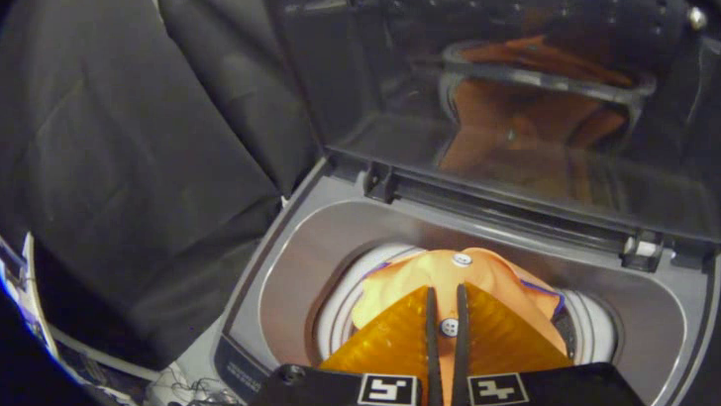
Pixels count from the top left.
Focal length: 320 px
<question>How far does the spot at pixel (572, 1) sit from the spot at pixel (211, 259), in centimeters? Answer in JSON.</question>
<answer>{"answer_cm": 128.0}</answer>
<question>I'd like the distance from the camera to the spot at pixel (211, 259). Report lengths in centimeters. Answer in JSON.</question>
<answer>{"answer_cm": 111.3}</answer>
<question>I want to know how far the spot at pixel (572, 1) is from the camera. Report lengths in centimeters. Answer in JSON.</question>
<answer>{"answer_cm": 8.3}</answer>
